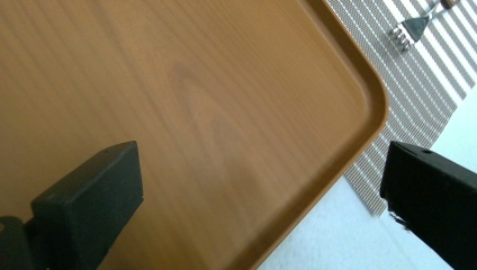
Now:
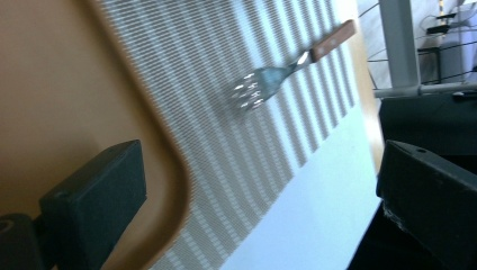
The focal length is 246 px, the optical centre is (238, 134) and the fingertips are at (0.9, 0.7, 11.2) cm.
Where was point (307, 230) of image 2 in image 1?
out of view
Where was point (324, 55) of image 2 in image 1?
[455, 3]
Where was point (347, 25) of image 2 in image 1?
out of view
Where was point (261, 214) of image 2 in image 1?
[437, 132]
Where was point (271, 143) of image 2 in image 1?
[427, 77]
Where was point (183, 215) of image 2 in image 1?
[385, 114]
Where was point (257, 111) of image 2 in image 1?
[409, 53]
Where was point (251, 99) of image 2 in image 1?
[402, 44]
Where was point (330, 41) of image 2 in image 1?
out of view
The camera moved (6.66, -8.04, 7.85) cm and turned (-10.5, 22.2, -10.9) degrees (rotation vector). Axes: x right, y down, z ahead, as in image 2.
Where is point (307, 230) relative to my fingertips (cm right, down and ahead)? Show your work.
Same point in image 1: out of view, so can't triangulate
Depth by eye ≈ 23.3 cm
Right of the camera ≈ 6.7 cm
Down from the camera ≈ 9.1 cm
From the fingertips = (right, down, depth) - fingertips = (6.7, 9.1, 23.3) - (0.9, 0.7, 11.2) = (5.8, 8.4, 12.1) cm
Is that point where the fingertips would close? no
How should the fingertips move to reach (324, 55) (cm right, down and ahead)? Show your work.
Same point in image 1: (455, 3)
Lens distortion: small
Without the rotation = (455, 3) rotated by (10.5, -22.2, 10.9) degrees = (355, 10)
Parallax in y = 10 - 55 = -45 px
Pixels from centre = 10 - 134 = -124 px
Depth = (focal length × move down - pixels from centre × move ahead) / parallax = (246 × (-8.04) - (-124) × 7.85) / (-45) = (-1977.84 - (-973.4)) / (-45) = -1004.44 / (-45) = 22.3 cm
Right of the camera = (x - centre x) × depth / focal length = (324 - 238) × 22.3 / 246 = 7.8 cm
Down from the camera = (y - centre y) × depth / focal length = (55 - 134) × 22.3 / 246 = -7.2 cm
From the fingertips = (right, down, depth) - fingertips = (7.8, -7.2, 22.3) - (0.9, 0.7, 11.2) = (6.9, -7.9, 11.1) cm
Is that point where the fingertips would close? no
